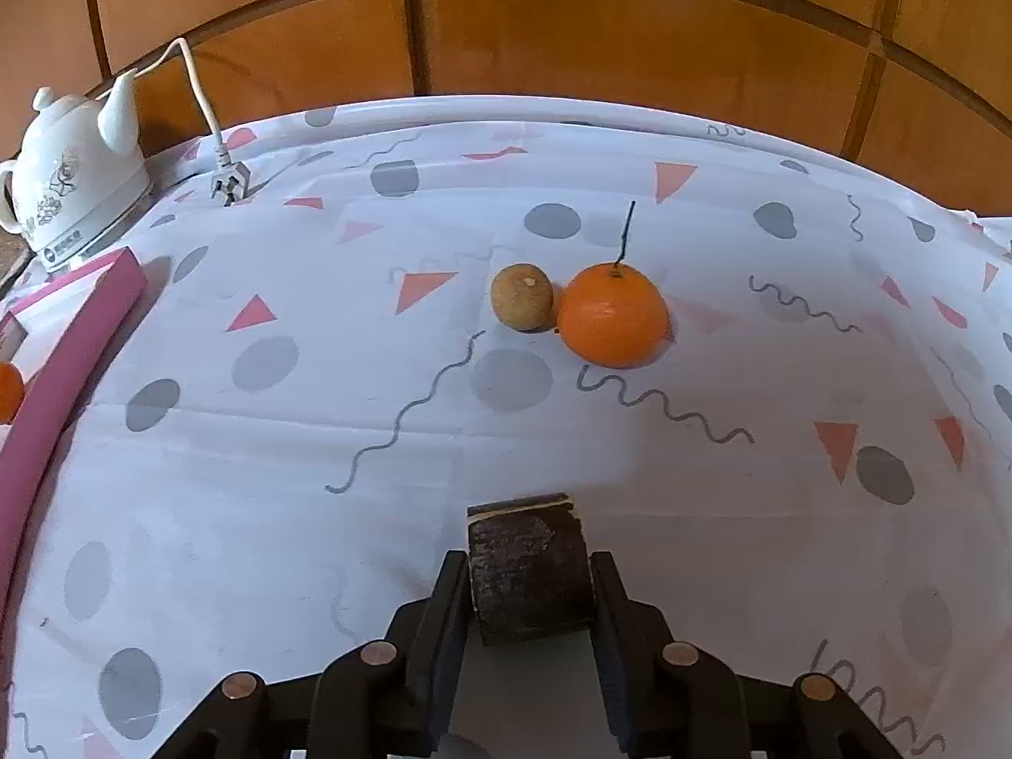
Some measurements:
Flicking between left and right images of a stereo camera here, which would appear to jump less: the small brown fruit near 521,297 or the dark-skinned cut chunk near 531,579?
the small brown fruit
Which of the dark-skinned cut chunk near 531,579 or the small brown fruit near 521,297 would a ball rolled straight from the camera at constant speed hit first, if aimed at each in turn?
the dark-skinned cut chunk
